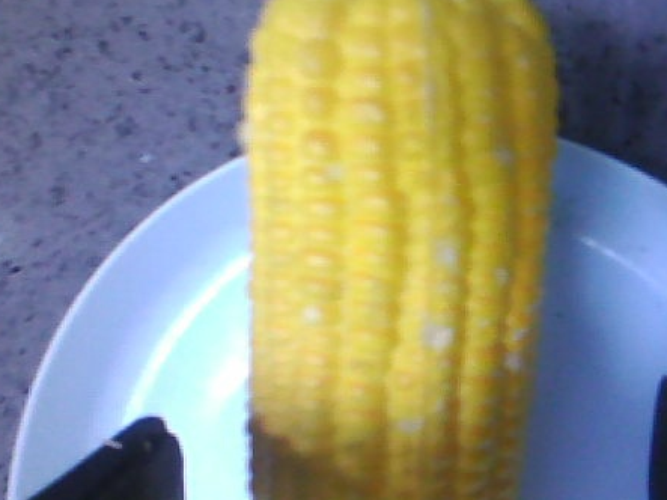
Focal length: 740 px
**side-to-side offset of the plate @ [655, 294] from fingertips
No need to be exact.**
right by 5 centimeters

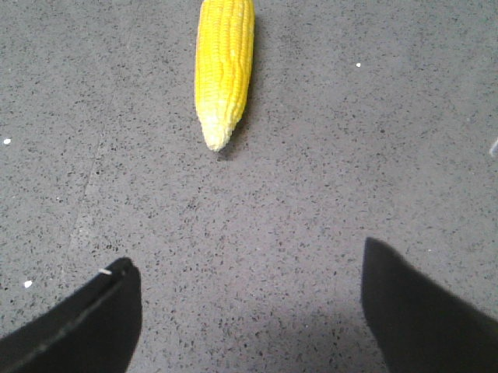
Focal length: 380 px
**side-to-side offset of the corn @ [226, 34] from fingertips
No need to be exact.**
left by 2 centimeters

